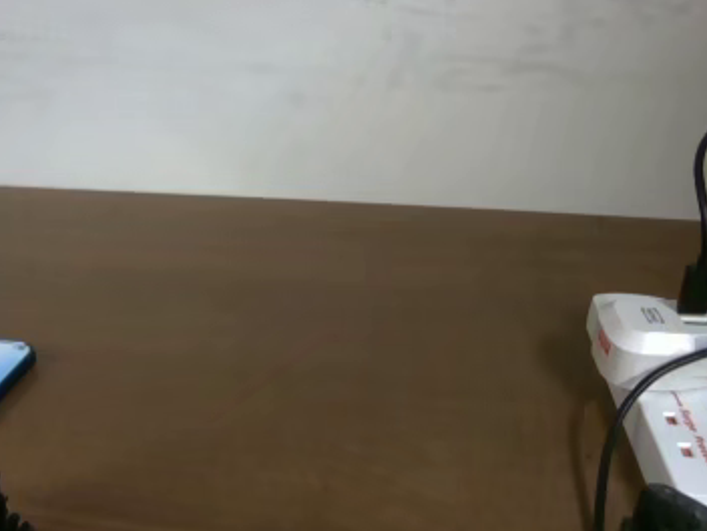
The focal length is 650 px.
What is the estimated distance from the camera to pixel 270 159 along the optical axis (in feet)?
2.016

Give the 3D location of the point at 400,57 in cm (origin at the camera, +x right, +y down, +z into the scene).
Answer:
(4.0, -17.8, 56.2)

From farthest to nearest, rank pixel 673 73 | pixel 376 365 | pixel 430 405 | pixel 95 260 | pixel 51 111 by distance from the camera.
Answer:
pixel 51 111, pixel 673 73, pixel 95 260, pixel 376 365, pixel 430 405

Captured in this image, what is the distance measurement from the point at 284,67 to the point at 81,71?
0.190m

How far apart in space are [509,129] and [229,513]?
1.373ft

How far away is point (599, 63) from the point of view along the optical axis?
0.554m

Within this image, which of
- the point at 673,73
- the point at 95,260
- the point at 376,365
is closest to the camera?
the point at 376,365

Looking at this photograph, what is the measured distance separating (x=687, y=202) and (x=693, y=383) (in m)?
0.309

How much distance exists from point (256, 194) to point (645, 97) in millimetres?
357

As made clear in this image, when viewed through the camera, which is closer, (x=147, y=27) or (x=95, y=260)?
(x=95, y=260)

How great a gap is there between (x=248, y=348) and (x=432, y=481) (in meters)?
0.151

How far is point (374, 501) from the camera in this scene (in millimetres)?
312

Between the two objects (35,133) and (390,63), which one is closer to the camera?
(390,63)

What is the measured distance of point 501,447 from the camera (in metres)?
0.347

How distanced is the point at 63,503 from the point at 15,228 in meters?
0.341

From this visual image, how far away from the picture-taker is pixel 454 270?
518 mm

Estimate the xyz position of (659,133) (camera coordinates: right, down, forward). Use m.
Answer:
(0.265, -0.114, 0.578)

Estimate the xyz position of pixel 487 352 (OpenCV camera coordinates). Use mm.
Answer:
(85, 56, 423)

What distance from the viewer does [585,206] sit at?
615 mm

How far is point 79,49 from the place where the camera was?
57.7cm

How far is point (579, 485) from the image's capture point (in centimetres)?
32.5

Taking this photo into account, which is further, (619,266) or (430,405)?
(619,266)

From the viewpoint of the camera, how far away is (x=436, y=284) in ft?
1.633
